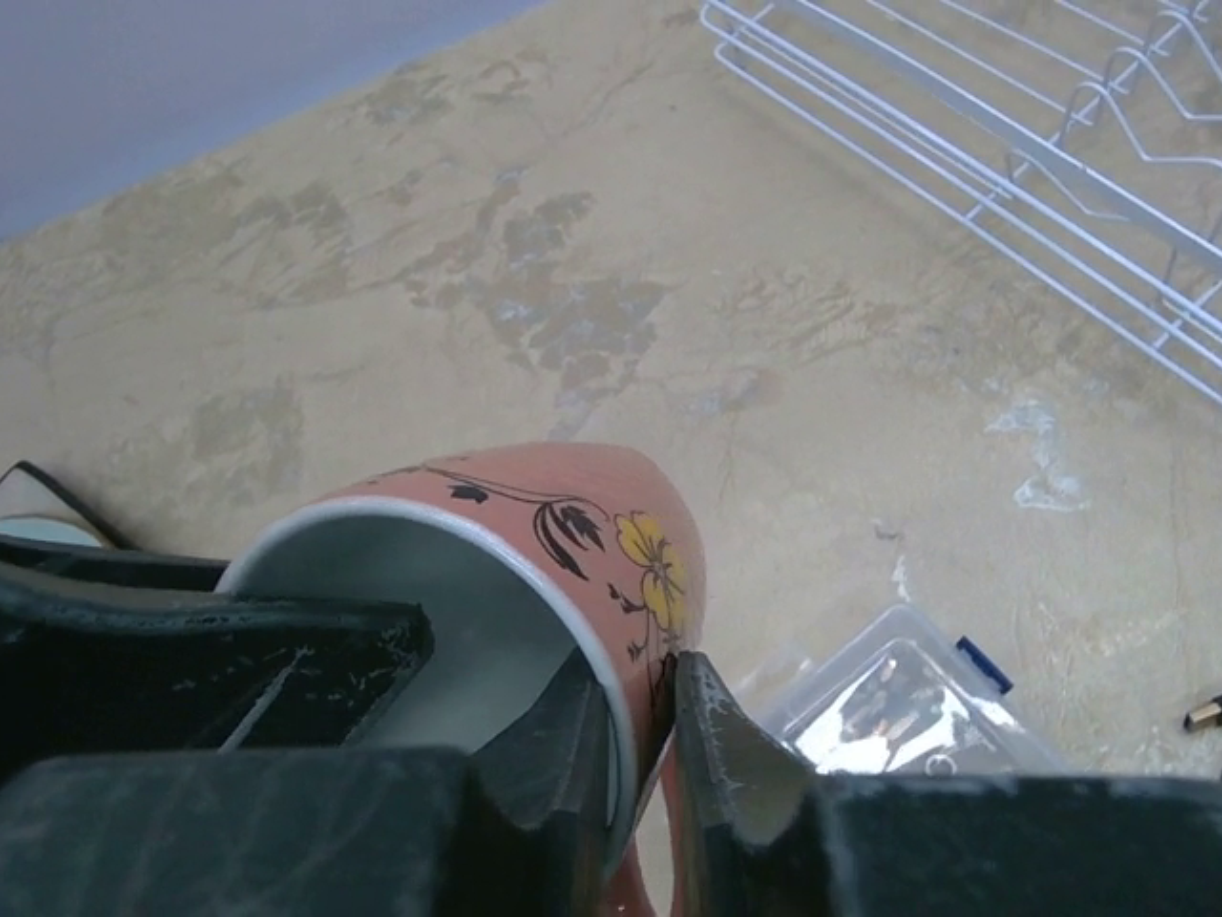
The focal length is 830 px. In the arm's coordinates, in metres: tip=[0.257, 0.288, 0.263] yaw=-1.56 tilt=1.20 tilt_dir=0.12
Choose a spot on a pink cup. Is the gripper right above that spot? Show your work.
Pink cup: pixel (577, 516)
Where the gripper would land: (643, 673)
Error right in the image ≈ -0.006 m
Error up in the image ≈ 0.023 m
Image right, in the arm's axes = (cos(yaw), sin(yaw)) = (cos(-1.56), sin(-1.56)) = (0.011, -1.000)
Image up, in the arm's axes = (-sin(yaw), cos(yaw)) = (1.000, 0.011)
Move = error right × image right + error up × image up = -0.006 × (0.011, -1.000) + 0.023 × (1.000, 0.011) = (0.023, 0.006) m
Goal = tip + move = (0.257, 0.288) + (0.023, 0.006) = (0.280, 0.294) m
Distance to move = √(0.023² + 0.006²) = 0.024 m
Lined up (within 0.02 m)? 0.024 ≥ 0.02, so no
